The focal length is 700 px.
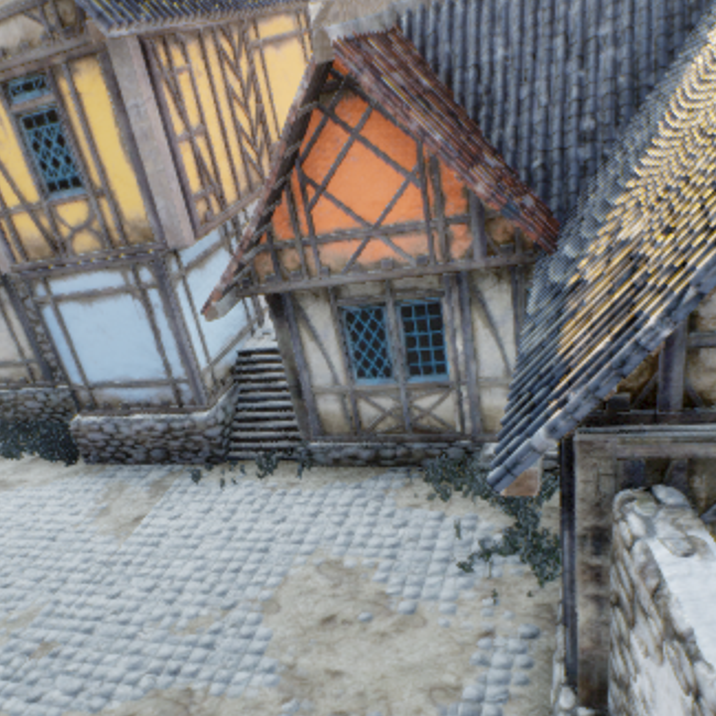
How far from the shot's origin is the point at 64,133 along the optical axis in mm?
11506

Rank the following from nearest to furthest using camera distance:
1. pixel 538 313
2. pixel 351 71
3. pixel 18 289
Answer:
pixel 538 313
pixel 351 71
pixel 18 289

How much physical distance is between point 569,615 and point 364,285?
19.5ft

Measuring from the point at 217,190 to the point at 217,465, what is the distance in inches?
193

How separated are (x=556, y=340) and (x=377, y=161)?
457cm

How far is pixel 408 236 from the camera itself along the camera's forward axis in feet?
32.7

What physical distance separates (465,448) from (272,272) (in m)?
4.12

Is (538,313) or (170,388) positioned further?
(170,388)

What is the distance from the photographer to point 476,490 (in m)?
10.8

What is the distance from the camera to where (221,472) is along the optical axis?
41.3ft

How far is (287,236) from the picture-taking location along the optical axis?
10385mm

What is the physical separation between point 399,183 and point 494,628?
5.70 m

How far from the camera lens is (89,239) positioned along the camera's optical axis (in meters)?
12.2

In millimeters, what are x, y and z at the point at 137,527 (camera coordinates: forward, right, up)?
(11530, -3829, -2948)

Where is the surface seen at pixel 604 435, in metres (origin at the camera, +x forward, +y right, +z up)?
(5.50, 1.81, -0.63)

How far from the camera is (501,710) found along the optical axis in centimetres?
714

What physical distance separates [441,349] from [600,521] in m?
5.58

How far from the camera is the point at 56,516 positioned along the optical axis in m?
12.3

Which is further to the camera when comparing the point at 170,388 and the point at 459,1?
the point at 170,388

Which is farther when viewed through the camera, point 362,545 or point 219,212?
point 219,212

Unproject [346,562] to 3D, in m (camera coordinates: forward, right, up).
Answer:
(9.79, -0.17, -2.96)

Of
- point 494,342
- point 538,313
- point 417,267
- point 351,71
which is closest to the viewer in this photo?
point 538,313

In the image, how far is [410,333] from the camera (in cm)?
1110
